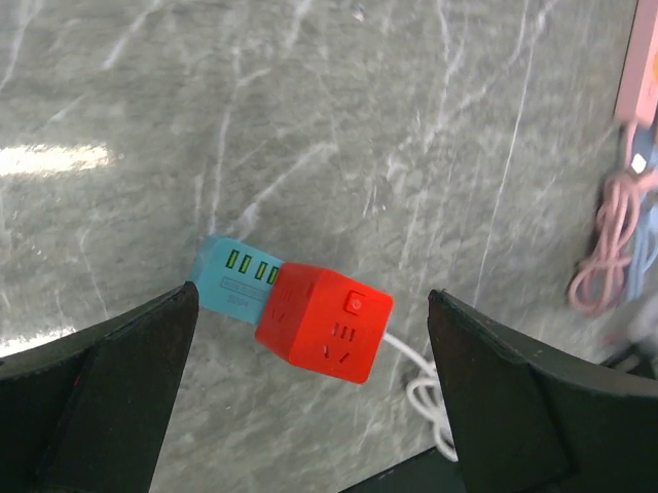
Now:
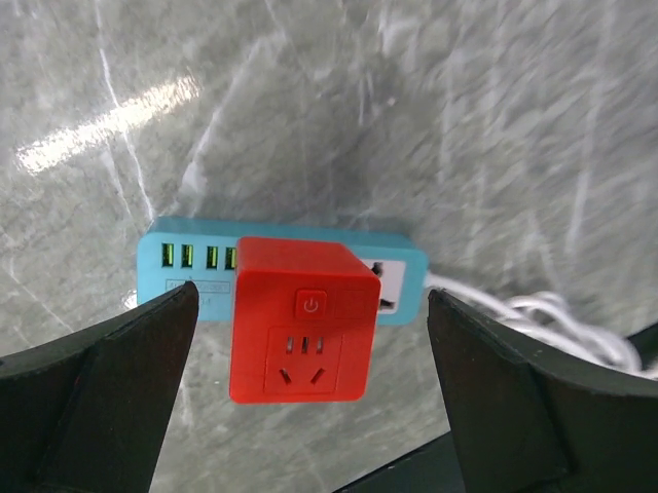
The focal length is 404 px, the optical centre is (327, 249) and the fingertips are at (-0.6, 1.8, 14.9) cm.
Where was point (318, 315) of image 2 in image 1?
[357, 313]
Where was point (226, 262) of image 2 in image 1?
[268, 277]
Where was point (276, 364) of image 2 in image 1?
[323, 340]
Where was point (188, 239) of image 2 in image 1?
[251, 252]
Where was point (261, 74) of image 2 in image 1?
[316, 163]
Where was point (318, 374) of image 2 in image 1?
[345, 356]
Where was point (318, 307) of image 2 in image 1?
[360, 306]
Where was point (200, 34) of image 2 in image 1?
[290, 127]
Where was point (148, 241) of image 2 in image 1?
[222, 244]
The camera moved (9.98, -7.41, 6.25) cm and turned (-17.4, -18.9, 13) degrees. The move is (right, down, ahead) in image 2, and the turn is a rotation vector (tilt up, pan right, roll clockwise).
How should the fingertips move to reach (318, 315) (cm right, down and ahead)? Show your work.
Same point in image 1: (357, 313)
Lens distortion: small
With the camera's turn undone = (357, 313) rotated by (17.4, 18.9, -13) degrees = (500, 164)
Disparity in x = 500 - 318 = 182 px
Pixels from centre = 500 - 327 = 173 px
Depth = (focal length × move right - pixels from centre × move ahead) / disparity = (404 × 9.98 - 173 × 6.25) / 182 = (4031.92 - 1081.25) / 182 = 2950.67 / 182 = 16.2 cm
Right of the camera = (x - centre x) × depth / focal length = (318 - 327) × 16.2 / 404 = -0.4 cm
Down from the camera = (y - centre y) × depth / focal length = (315 - 249) × 16.2 / 404 = 2.6 cm
Offset = (right, down, depth) - fingertips = (-0.4, 2.6, 16.2) - (-0.6, 1.8, 14.9) = (0.2, 0.8, 1.3) cm
Between the fingers? maybe
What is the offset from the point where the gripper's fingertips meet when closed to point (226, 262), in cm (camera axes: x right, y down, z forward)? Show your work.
Same point in image 1: (268, 277)
Lens distortion: small
With the camera's turn undone = (268, 277) rotated by (17.4, 18.9, -13) degrees = (396, 150)
Disparity in x = 396 - 226 = 170 px
Pixels from centre = 396 - 327 = 69 px
Depth = (focal length × move right - pixels from centre × move ahead) / disparity = (404 × 9.98 - 69 × 6.25) / 170 = (4031.92 - 431.25) / 170 = 3600.67 / 170 = 21.2 cm
Right of the camera = (x - centre x) × depth / focal length = (226 - 327) × 21.2 / 404 = -5.3 cm
Down from the camera = (y - centre y) × depth / focal length = (262 - 249) × 21.2 / 404 = 0.7 cm
Offset = (right, down, depth) - fingertips = (-5.3, 0.7, 21.2) - (-0.6, 1.8, 14.9) = (-4.7, -1.1, 6.3) cm
Between the fingers? no
